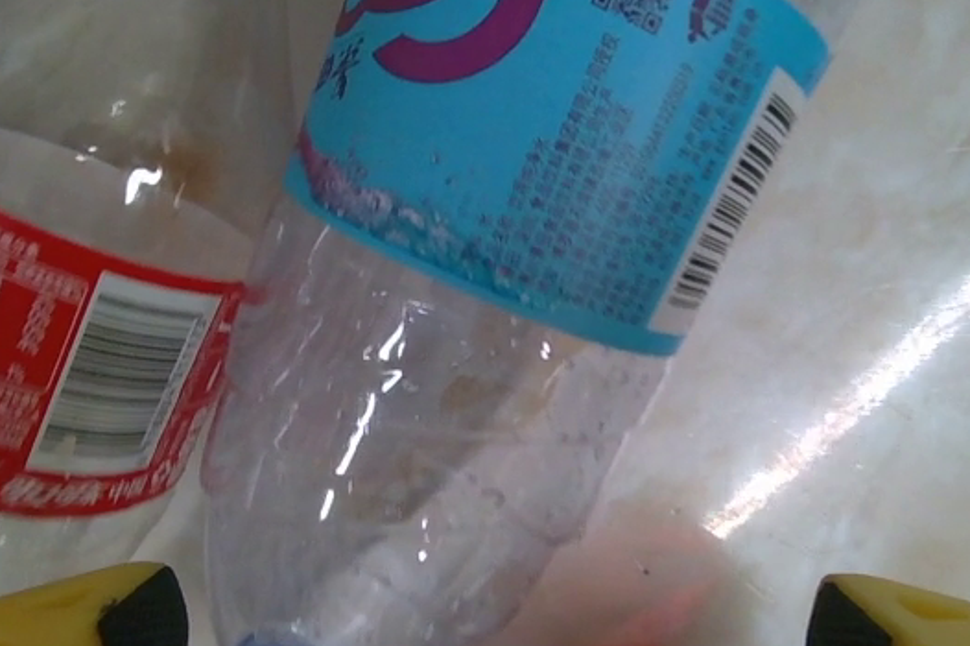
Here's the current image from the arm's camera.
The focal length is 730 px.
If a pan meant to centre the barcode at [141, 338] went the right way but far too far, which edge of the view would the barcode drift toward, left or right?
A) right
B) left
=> A
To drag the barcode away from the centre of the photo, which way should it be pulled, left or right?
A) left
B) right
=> A
